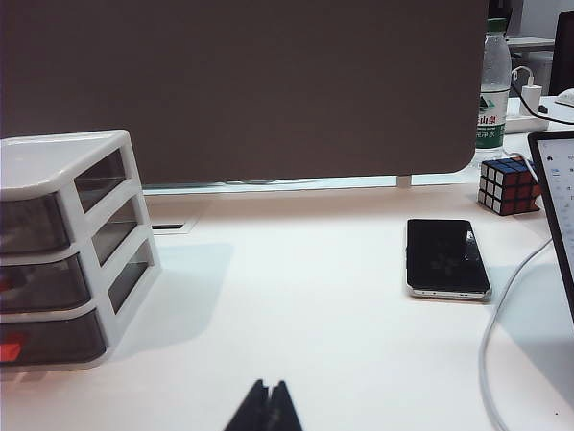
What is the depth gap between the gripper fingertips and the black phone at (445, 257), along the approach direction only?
318 mm.

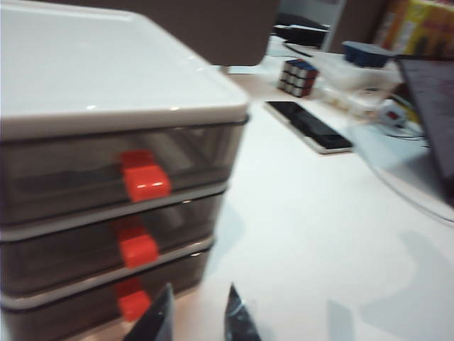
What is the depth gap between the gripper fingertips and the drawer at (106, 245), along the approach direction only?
69 mm.

